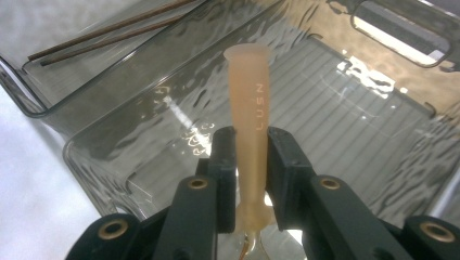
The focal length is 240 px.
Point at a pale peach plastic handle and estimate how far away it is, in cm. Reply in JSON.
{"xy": [246, 56], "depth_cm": 8.4}
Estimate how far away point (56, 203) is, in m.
0.186
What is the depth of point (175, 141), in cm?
20.7
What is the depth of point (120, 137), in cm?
15.3
